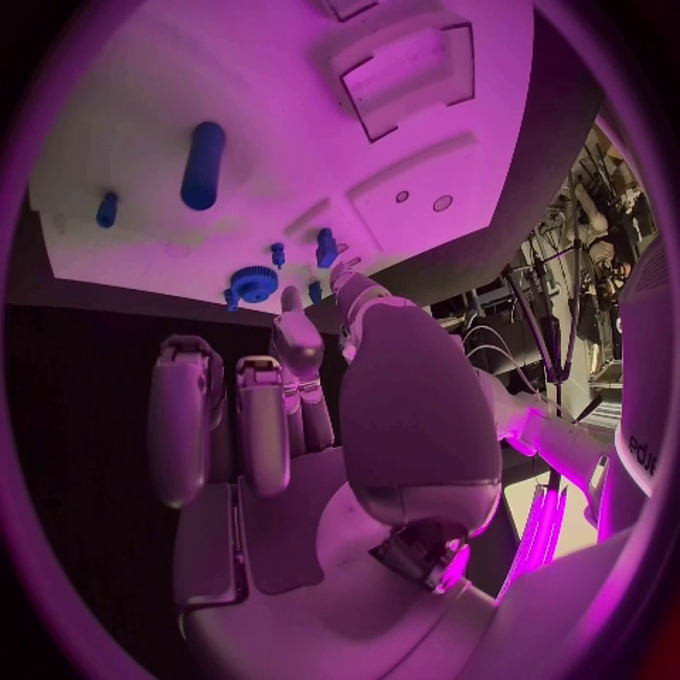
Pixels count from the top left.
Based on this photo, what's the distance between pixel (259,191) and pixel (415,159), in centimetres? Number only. 11.9
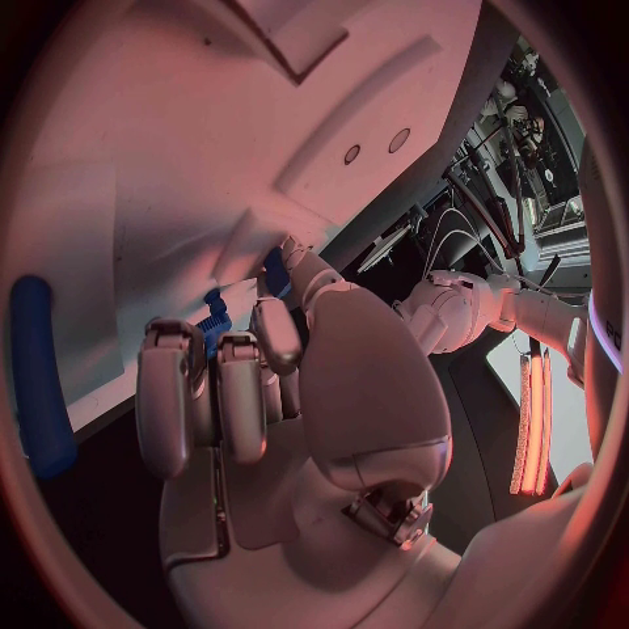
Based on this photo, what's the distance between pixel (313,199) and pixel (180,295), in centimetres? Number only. 10.0
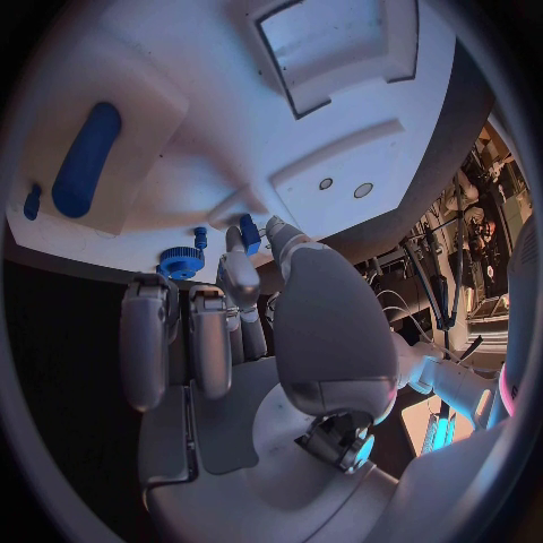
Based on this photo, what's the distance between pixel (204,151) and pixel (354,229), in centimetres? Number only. 25.8
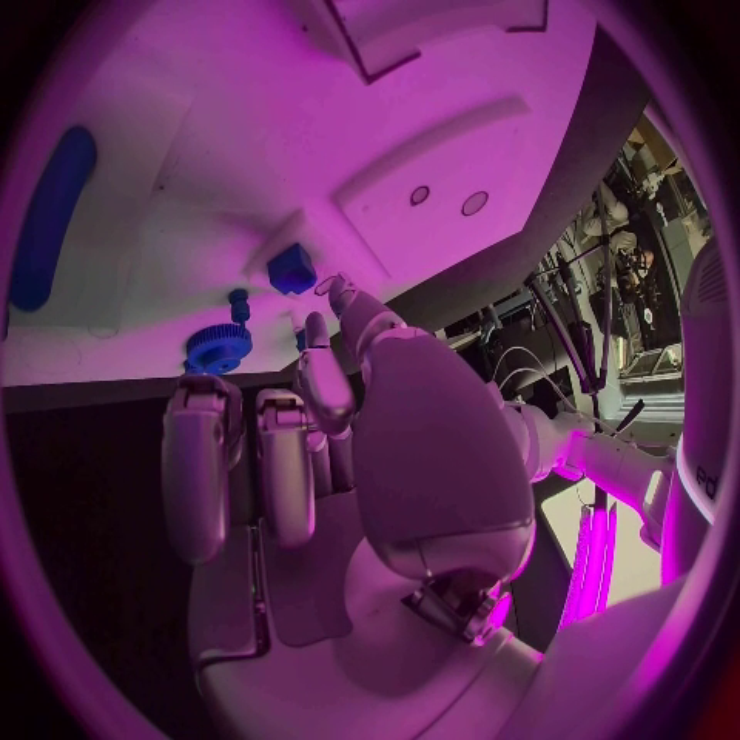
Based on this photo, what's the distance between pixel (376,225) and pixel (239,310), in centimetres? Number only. 9.8
